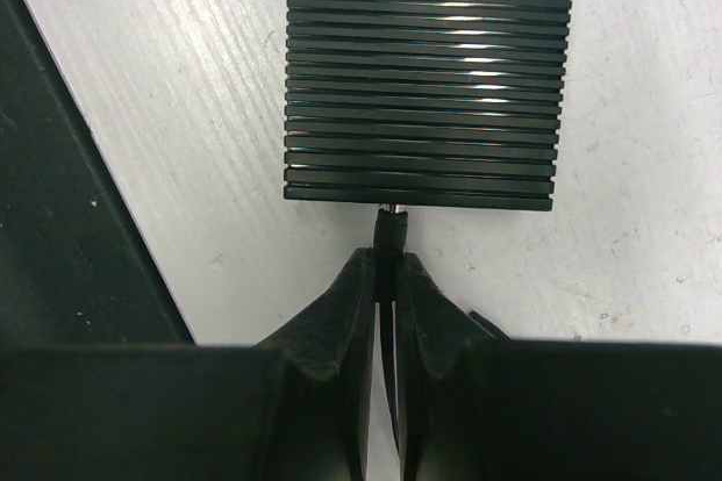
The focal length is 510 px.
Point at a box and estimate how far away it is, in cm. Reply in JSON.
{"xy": [429, 86], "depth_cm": 11.5}
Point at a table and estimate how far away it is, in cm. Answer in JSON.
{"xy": [663, 156], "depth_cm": 14.8}
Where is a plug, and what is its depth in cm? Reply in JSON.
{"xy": [391, 228], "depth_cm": 13.4}
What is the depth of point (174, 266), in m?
0.152
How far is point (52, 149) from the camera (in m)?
0.144
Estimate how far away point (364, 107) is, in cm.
11.6
